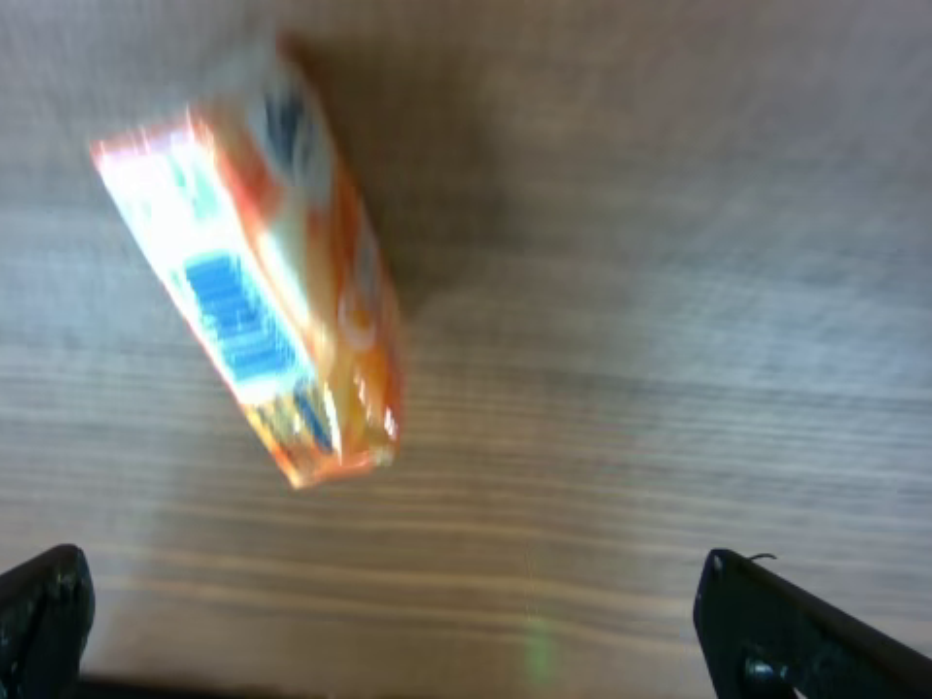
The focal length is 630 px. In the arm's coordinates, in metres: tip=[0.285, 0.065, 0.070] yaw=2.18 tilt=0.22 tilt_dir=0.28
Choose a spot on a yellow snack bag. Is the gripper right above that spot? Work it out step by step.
Yellow snack bag: at (230, 183)
Going straight down, the gripper lands at: (411, 385)
Offset right in the picture ~ -0.026 m
Offset up in the picture ~ 0.049 m
Picture right, in the arm's axes = (cos(yaw), sin(yaw)) = (cos(2.18), sin(2.18)) = (-0.572, 0.820)
Picture up, in the arm's axes = (-sin(yaw), cos(yaw)) = (-0.820, -0.572)
Move = offset right * picture right + offset up * picture up = -0.026 * (-0.572, 0.820) + 0.049 * (-0.820, -0.572) = (-0.025, -0.049) m
New position = tip + move = (0.285, 0.065) + (-0.025, -0.049) = (0.260, 0.016) m
Distance to move = sqrt((-0.025)**2 + (-0.049)**2) = 0.055 m
Lined up (within 0.02 m)? 0.055 >= 0.02, so no
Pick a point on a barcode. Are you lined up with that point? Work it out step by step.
Barcode: at (247, 331)
Going straight down, the gripper lands at: (411, 385)
Offset right in the picture ~ -0.027 m
Offset up in the picture ~ 0.022 m
Picture right, in the arm's axes = (cos(yaw), sin(yaw)) = (cos(2.18), sin(2.18)) = (-0.572, 0.820)
Picture up, in the arm's axes = (-sin(yaw), cos(yaw)) = (-0.820, -0.572)
Move = offset right * picture right + offset up * picture up = -0.027 * (-0.572, 0.820) + 0.022 * (-0.820, -0.572) = (-0.003, -0.035) m
New position = tip + move = (0.285, 0.065) + (-0.003, -0.035) = (0.282, 0.030) m
Distance to move = sqrt((-0.003)**2 + (-0.035)**2) = 0.035 m
Lined up (within 0.02 m)? 0.035 >= 0.02, so no
